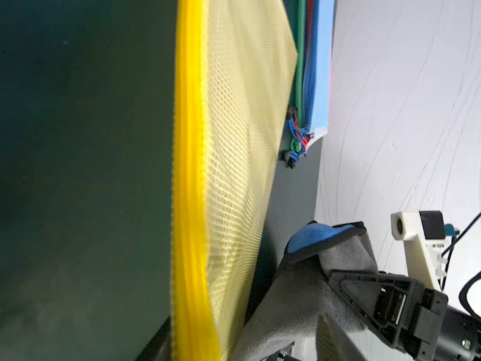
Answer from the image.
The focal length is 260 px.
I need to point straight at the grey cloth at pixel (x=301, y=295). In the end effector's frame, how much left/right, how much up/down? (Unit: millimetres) 51 to the right, 140 down
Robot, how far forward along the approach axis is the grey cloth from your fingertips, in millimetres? 139
